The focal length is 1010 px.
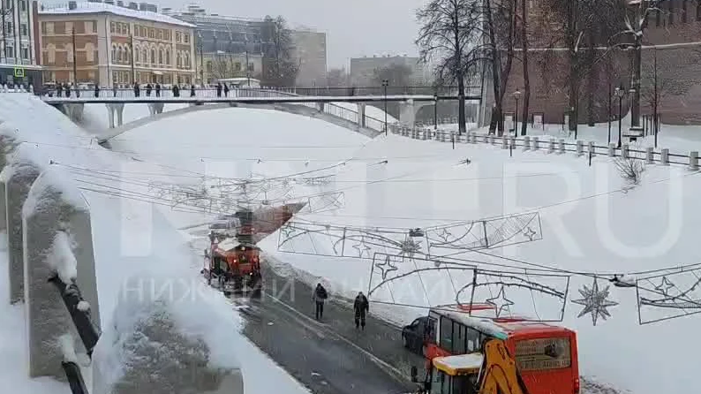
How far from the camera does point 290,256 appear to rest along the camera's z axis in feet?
106

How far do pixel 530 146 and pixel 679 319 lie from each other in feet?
68.6

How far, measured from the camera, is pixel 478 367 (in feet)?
44.9

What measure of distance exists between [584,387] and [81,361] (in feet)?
50.6

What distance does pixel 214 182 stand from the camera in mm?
43761

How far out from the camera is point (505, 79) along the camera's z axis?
162 feet

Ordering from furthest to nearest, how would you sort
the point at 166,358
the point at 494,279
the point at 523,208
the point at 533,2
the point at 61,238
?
the point at 533,2, the point at 523,208, the point at 494,279, the point at 61,238, the point at 166,358

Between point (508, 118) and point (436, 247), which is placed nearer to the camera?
point (436, 247)

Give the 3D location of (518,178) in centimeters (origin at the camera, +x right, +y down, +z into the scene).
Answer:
(584, -66, 3479)

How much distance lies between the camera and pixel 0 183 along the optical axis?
6.40 meters

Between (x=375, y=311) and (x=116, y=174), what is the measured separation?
1504 centimetres

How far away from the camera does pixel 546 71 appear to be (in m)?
54.2

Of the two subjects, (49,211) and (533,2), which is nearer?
(49,211)

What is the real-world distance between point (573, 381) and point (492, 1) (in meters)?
38.7

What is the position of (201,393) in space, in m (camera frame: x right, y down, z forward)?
(-0.32, 0.43, 2.20)

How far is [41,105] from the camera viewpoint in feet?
103

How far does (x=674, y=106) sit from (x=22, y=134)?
156ft

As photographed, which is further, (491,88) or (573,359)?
(491,88)

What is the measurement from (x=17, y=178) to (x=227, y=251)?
77.7ft

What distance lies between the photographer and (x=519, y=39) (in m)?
50.4

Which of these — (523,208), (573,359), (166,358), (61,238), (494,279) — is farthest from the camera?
(523,208)

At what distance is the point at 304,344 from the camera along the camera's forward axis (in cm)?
2223

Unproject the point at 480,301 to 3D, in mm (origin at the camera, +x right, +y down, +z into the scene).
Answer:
(3187, 2560, 24494)
